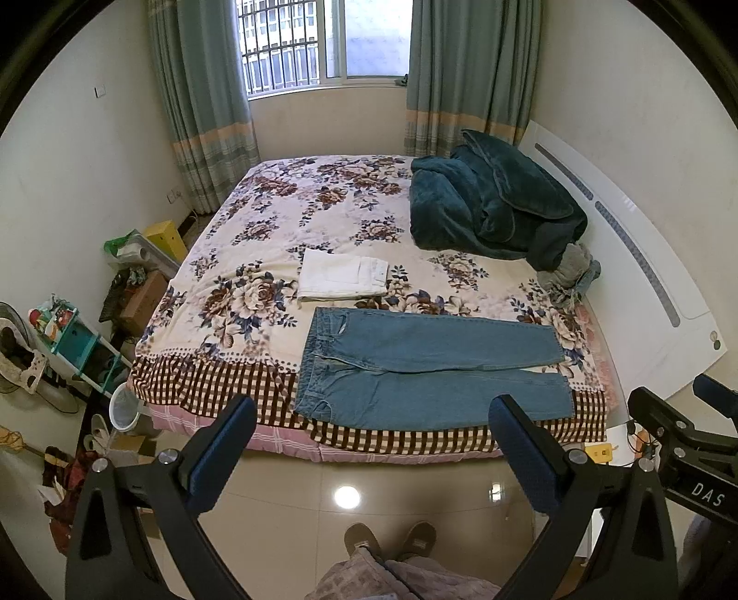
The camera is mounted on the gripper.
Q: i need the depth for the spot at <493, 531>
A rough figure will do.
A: about 791 mm
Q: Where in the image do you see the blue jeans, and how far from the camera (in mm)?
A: <428, 369>, 778 mm
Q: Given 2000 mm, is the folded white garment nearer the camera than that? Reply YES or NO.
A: YES
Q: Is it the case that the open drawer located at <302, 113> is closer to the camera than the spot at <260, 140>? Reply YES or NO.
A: I can't see the open drawer here.
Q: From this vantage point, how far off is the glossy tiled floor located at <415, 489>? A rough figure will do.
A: about 931 mm
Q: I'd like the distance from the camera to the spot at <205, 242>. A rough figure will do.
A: about 1217 mm
